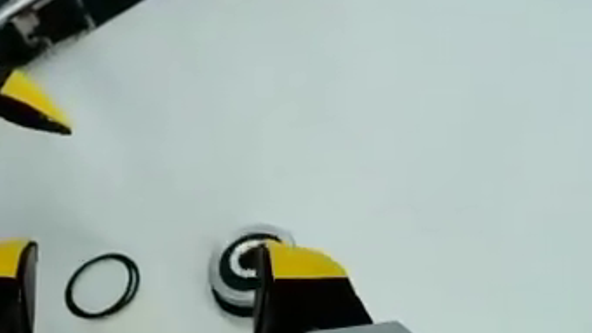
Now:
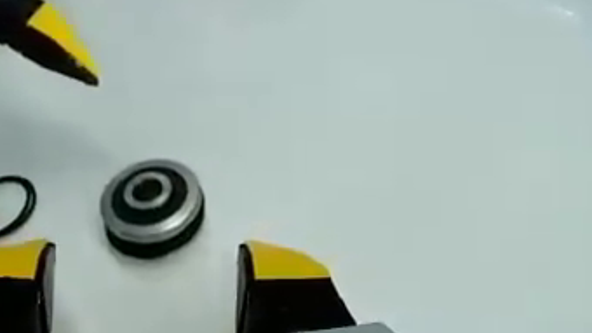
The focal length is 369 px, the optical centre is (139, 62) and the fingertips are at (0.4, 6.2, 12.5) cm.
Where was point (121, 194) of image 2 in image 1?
[227, 262]
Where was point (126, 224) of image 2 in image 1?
[231, 290]
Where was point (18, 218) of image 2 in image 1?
[123, 297]
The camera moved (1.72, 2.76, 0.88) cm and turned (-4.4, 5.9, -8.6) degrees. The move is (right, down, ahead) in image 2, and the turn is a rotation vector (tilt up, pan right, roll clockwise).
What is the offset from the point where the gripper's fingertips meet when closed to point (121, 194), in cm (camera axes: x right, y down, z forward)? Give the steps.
In image 1: (227, 262)
Lens distortion: too large to triangulate
Estimated depth ~ 14.4 cm
Right of the camera ~ -0.8 cm
Down from the camera ~ 5.4 cm
From the fingertips = (right, down, depth) - fingertips = (-0.8, 5.4, 14.4) - (0.4, 6.2, 12.5) = (-1.2, -0.8, 1.9) cm
Between the fingers? no
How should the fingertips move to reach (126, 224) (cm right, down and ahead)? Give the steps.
In image 1: (231, 290)
Lens distortion: too large to triangulate
Estimated depth ~ 13.2 cm
Right of the camera ~ -0.5 cm
Down from the camera ~ 6.2 cm
From the fingertips = (right, down, depth) - fingertips = (-0.5, 6.2, 13.2) - (0.4, 6.2, 12.5) = (-0.9, 0.0, 0.7) cm
Between the fingers? maybe
